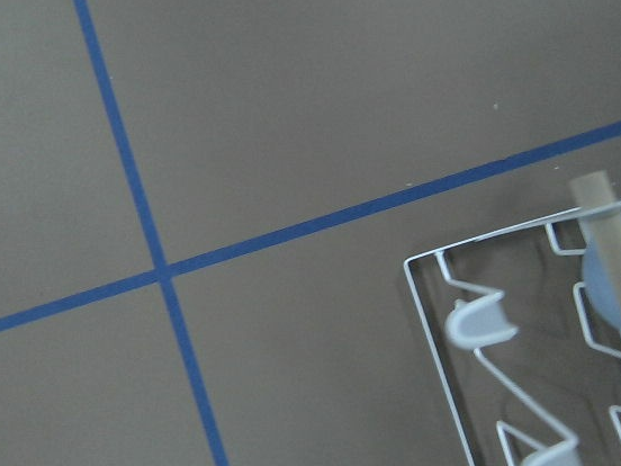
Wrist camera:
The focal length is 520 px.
**Question:** How far from the point at 359,79 is the point at 523,283? Use mm. No need to be exact.
**Answer:** roughly 194 mm

**Question:** Distance of the point at 51,391 from the lens? Use mm. No need to be exact.
**Answer:** Somewhere near 407 mm.

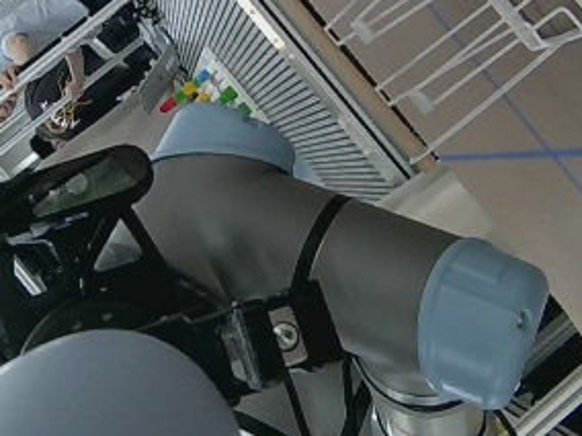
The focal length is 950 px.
**Question:** How far from the point at 240,123 is the point at 181,132? Use mm. No need to be exact.
**Answer:** roughly 33 mm

**Question:** Distance of the point at 335,234 from the lens? Use mm. No need to be exact.
**Answer:** Somewhere near 483 mm.

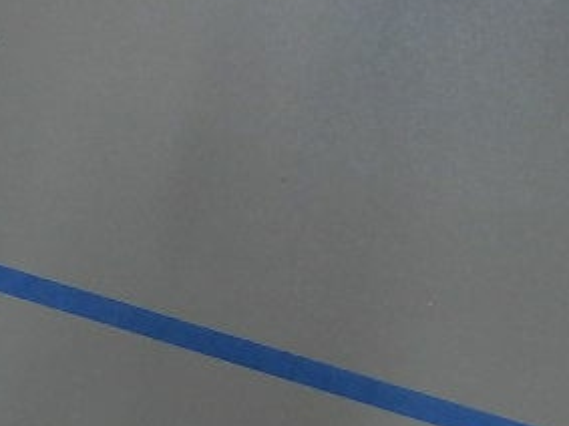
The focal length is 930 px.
**Question:** How far from the point at 244,171 is the point at 85,270? Use mm. No need to be exact.
**Answer:** roughly 72 mm

**Question:** Distance of the point at 11,252 from the lens? Use mm. No need to be exact.
**Answer:** Somewhere near 356 mm.

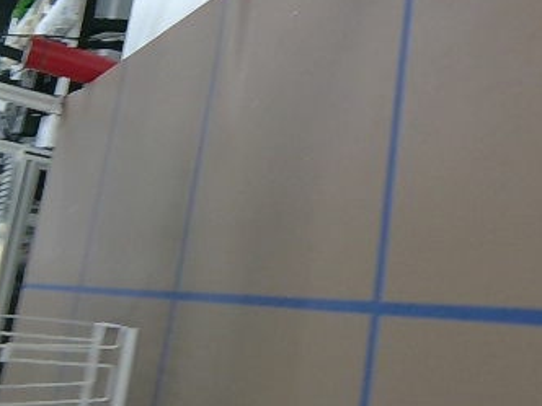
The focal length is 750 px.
**Question:** How far from the point at 245,10 is the point at 404,385? Use mm. No need to be exact.
**Answer:** roughly 537 mm

**Question:** Distance of the point at 342,348 from the lens? Use mm. No need to be exact.
**Answer:** Somewhere near 607 mm.

